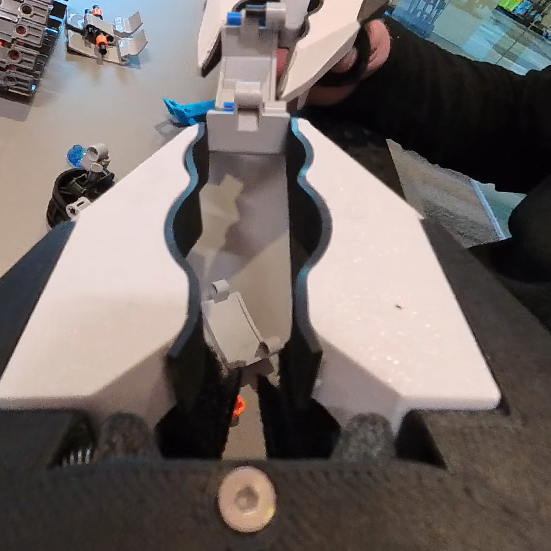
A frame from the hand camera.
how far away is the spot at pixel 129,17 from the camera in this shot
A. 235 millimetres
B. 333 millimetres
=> B
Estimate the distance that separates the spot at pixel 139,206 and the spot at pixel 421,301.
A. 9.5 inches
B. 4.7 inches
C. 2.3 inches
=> C
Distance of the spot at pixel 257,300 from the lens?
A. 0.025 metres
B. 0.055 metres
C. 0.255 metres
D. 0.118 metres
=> C
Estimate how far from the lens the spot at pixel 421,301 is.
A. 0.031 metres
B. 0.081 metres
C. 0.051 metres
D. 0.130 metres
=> B
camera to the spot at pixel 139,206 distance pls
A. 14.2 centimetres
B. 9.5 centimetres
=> B
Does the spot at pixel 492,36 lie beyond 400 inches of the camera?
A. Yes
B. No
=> B
